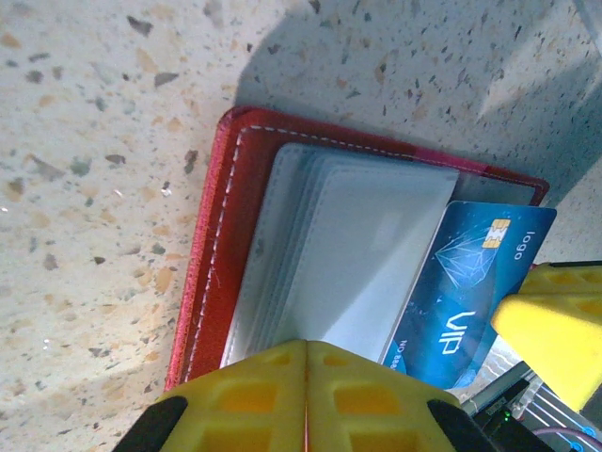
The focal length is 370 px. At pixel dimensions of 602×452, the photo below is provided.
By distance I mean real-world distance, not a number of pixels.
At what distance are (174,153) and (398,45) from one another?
0.181ft

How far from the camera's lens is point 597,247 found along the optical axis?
36.2 centimetres

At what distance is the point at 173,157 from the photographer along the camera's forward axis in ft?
0.205

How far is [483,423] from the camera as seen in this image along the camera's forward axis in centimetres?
39.3

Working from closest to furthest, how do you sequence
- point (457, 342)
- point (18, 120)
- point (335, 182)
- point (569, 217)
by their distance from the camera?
point (18, 120), point (335, 182), point (457, 342), point (569, 217)

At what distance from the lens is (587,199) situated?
0.811ft

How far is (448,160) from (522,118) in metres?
0.050

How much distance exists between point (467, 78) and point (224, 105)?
0.075m

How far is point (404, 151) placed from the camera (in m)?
0.095

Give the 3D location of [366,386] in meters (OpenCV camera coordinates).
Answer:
(0.012, 0.030, 0.069)

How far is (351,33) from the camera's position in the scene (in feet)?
0.238

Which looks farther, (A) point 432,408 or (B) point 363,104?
(B) point 363,104

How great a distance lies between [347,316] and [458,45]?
0.250 ft

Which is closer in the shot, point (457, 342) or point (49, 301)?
point (49, 301)

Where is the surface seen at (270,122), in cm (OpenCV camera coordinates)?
(-0.6, -1.9, 6.6)

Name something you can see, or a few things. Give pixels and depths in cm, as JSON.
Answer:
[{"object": "blue card", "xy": [466, 301], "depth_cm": 13.1}, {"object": "small red folding wallet", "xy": [209, 253], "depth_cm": 7.0}]

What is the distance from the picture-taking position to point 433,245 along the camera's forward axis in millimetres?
111

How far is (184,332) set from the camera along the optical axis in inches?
3.04
